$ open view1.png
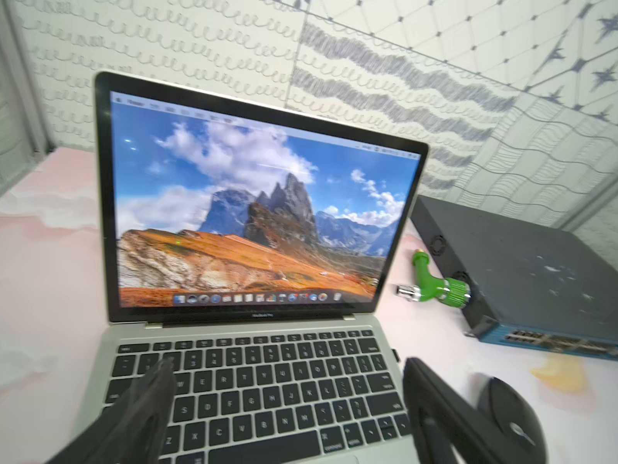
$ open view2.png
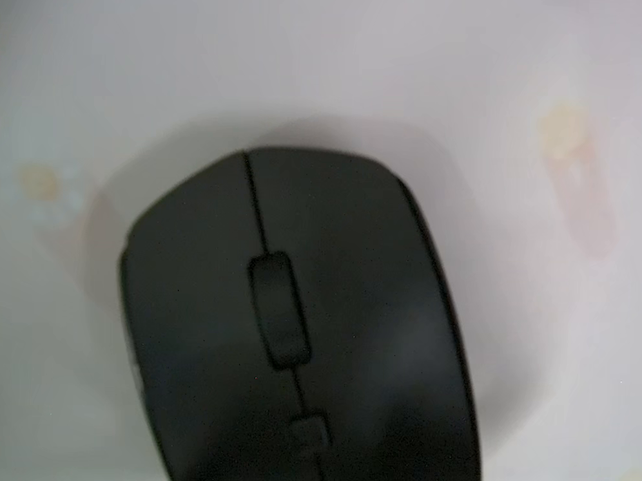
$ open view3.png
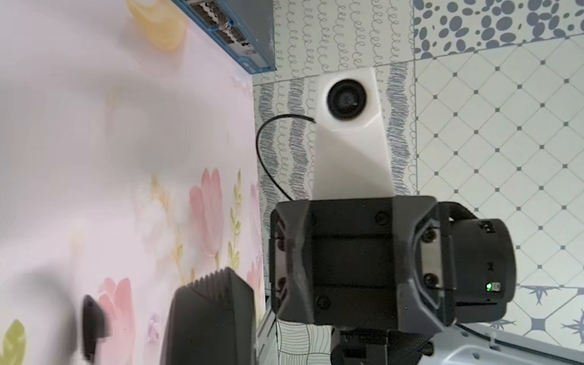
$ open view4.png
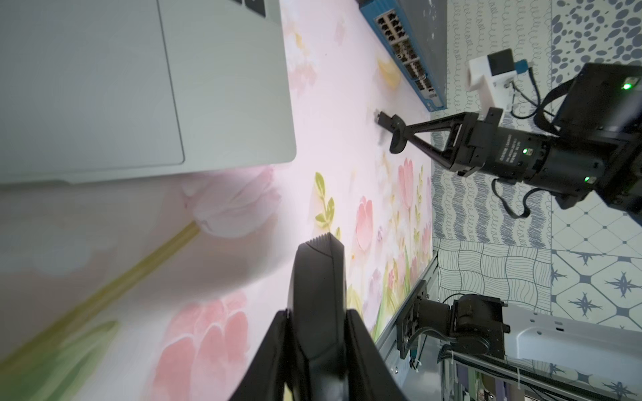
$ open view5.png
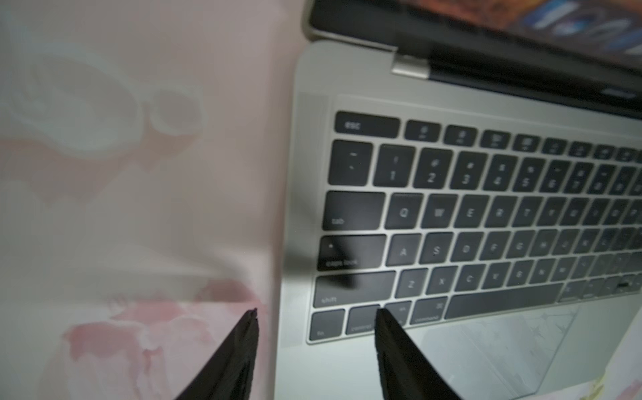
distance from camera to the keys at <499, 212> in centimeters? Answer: 10.8
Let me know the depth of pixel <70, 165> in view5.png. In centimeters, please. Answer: 6.9
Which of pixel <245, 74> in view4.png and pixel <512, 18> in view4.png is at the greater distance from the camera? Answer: pixel <512, 18> in view4.png
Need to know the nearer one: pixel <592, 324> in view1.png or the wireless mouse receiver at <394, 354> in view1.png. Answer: wireless mouse receiver at <394, 354> in view1.png
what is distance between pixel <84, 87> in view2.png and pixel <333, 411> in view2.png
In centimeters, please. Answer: 6.6
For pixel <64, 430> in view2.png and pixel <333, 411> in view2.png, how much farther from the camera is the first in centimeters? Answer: 3.0
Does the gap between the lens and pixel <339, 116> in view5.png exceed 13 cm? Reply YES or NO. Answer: NO
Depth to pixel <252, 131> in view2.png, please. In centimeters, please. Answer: 8.3
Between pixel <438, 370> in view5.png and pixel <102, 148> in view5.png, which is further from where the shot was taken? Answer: pixel <438, 370> in view5.png
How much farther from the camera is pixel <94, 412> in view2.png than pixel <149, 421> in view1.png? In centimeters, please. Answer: 2.3
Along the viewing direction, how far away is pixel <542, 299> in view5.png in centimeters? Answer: 14.3
